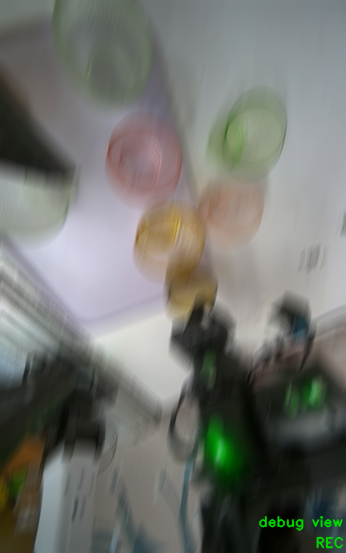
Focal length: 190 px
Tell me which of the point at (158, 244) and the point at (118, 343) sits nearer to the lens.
The point at (158, 244).

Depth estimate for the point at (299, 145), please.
31.6cm.

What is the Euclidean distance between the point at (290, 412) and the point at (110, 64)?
37.6cm.

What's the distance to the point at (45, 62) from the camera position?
21.1cm.

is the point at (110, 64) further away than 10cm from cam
Yes.

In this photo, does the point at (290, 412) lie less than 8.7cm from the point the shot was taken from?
No.

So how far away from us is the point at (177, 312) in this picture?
31.1cm.

